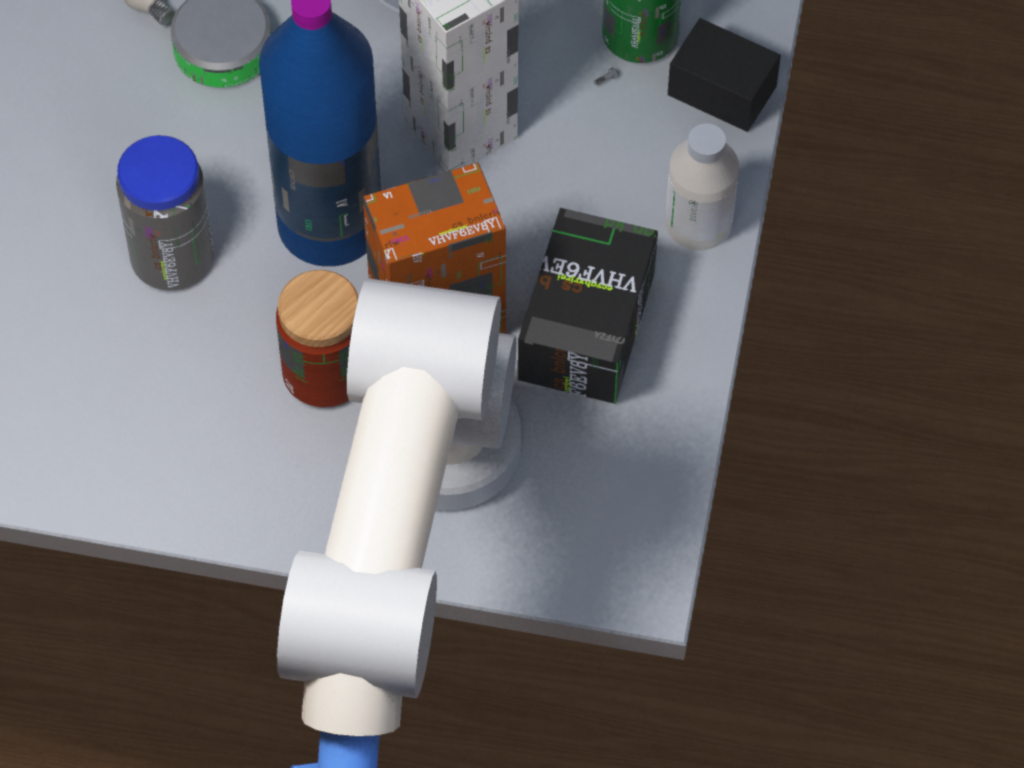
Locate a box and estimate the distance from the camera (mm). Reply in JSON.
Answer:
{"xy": [723, 74], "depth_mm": 2746}

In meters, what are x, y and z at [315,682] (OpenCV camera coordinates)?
(-0.135, 0.205, 2.255)

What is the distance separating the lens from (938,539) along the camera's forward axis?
345.5 cm

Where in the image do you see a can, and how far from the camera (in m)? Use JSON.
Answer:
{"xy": [219, 40], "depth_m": 2.778}

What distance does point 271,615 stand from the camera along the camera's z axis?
11.188ft

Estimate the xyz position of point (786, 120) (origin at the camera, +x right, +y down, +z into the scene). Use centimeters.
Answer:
(31.0, -29.8, 371.3)

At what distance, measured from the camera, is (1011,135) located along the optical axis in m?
3.704

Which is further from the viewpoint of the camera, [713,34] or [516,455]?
[713,34]

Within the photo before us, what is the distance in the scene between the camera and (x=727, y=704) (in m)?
3.362

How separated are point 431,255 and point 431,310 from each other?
0.229 meters

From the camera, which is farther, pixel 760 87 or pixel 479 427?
pixel 760 87

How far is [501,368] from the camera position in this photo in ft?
8.177

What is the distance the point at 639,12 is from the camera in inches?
107.90

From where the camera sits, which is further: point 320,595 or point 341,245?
point 341,245

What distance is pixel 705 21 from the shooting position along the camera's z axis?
277.3 cm

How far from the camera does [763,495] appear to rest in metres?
3.480

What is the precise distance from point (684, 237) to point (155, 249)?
0.435 metres

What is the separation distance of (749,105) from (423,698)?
883 millimetres

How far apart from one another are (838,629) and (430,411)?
3.948 feet
